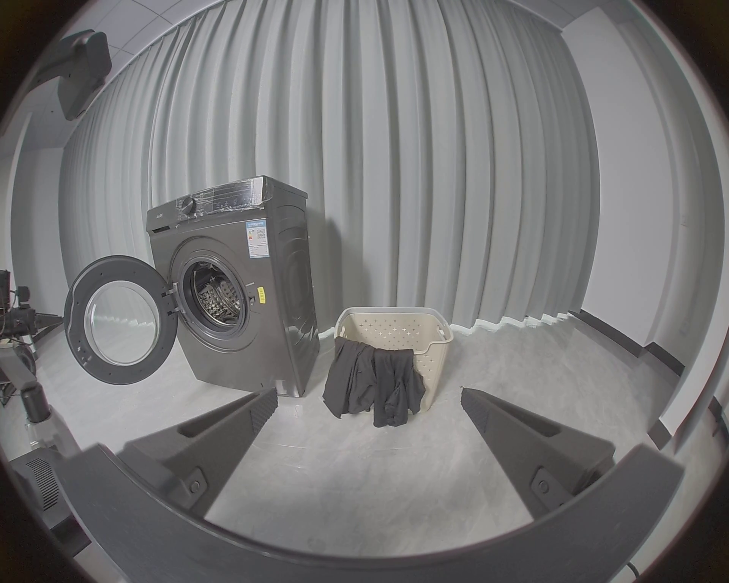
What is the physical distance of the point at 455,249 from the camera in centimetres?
108.9

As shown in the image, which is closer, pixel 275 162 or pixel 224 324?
pixel 224 324

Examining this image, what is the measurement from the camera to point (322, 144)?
3.087 feet

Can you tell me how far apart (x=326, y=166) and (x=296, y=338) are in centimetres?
91.7

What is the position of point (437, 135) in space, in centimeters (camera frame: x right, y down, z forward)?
(40.1, -86.1, 88.2)

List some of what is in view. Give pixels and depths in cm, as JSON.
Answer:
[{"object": "perforated laundry basket", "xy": [436, 357], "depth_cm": 58.4}]

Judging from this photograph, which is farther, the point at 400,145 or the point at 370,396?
the point at 400,145

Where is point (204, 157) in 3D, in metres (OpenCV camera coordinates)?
(-1.025, -0.844, 0.875)

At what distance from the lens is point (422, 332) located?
81.9cm

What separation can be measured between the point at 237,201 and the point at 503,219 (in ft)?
4.499

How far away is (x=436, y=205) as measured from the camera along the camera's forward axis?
3.424ft

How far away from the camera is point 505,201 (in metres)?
0.994

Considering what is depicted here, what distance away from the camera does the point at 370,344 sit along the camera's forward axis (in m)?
0.863

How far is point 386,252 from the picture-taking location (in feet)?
3.595

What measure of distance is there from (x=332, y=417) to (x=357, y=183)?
1.139m

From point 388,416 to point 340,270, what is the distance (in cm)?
79.2

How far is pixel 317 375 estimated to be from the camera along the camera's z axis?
2.993 ft

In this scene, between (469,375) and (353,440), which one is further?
(469,375)
